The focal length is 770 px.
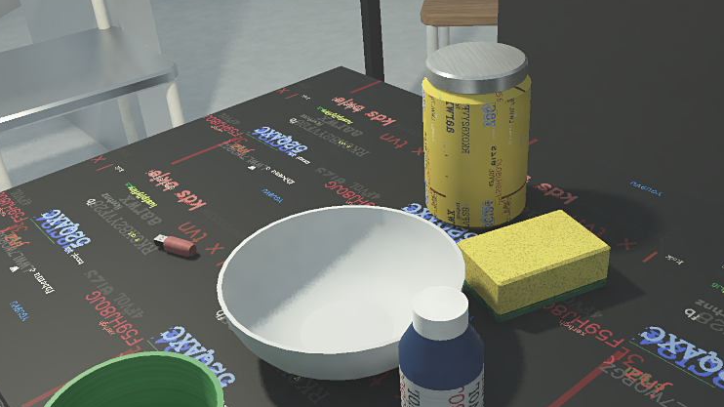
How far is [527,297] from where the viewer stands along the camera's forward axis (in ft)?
1.782

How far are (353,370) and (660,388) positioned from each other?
19.3 centimetres

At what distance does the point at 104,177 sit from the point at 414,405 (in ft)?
1.563

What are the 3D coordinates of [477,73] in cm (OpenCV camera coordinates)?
(8.7, -9.8, 58.4)

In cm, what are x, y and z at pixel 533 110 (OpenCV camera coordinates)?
(26.4, -14.3, 119.7)

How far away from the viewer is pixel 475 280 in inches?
22.06

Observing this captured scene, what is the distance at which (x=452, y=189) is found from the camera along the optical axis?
63.1 cm

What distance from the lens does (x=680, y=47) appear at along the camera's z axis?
96.7cm

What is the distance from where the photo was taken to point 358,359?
45.2 centimetres

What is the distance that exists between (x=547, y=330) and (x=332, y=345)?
0.492 feet

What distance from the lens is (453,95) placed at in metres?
0.592

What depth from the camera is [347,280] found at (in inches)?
23.07

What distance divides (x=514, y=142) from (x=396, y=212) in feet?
0.377

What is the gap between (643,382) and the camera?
0.487m

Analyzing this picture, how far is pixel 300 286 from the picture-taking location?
22.78 inches

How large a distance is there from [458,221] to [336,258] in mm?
116

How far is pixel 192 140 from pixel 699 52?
2.026 feet

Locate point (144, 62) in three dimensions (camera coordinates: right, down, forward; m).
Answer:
(-0.469, -0.303, 1.676)
